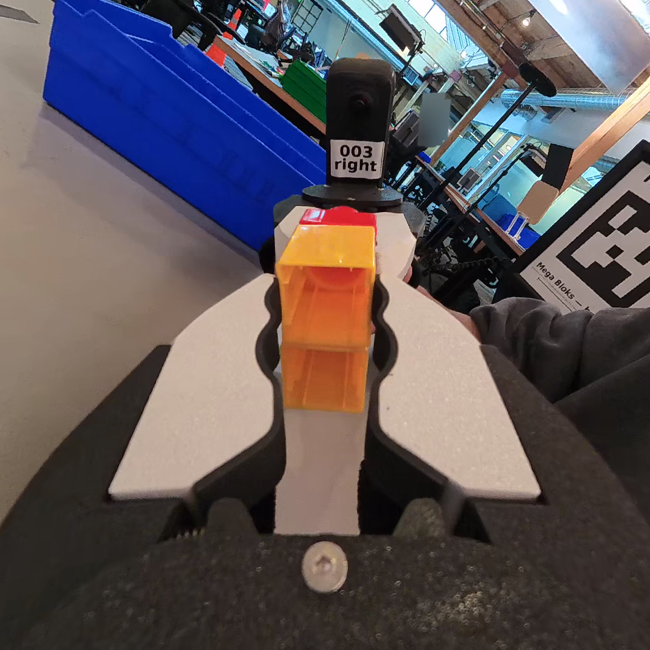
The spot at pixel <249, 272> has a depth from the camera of 38 cm.
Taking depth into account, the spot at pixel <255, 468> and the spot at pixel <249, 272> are 33 cm apart.
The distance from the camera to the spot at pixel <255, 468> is 7 cm.
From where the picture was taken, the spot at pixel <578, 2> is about 312 cm away.
